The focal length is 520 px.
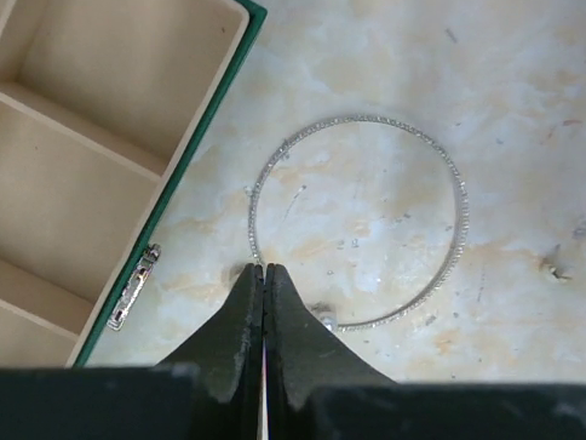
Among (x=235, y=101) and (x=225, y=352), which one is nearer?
(x=225, y=352)

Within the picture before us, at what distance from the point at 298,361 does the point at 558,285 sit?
23.8 centimetres

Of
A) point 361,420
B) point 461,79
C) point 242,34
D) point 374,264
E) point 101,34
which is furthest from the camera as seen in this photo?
point 374,264

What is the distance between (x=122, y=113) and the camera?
23.0 centimetres

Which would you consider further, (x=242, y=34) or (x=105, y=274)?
(x=105, y=274)

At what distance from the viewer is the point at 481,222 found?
0.862 ft

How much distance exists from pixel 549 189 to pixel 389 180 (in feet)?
0.262

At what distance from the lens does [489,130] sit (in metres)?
0.251

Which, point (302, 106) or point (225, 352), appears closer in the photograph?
point (225, 352)

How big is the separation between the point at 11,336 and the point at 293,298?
0.204m

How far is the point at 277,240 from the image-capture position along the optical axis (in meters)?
0.256

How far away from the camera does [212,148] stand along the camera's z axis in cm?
24.2

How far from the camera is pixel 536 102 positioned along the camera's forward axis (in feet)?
0.818

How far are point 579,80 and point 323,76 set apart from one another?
120 mm

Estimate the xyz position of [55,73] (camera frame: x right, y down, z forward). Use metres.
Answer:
(-0.105, -0.064, 0.222)

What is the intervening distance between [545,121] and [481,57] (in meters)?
0.045

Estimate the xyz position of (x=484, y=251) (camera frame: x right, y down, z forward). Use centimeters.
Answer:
(9.6, 1.6, 26.7)

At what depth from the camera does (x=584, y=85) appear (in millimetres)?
249

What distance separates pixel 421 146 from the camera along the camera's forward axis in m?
0.250

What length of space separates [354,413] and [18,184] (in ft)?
0.790

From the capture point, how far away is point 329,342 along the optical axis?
0.090m

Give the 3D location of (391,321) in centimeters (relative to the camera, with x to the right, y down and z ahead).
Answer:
(5.0, 5.2, 27.3)

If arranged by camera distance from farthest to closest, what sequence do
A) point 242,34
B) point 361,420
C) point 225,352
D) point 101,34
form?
point 101,34
point 242,34
point 225,352
point 361,420
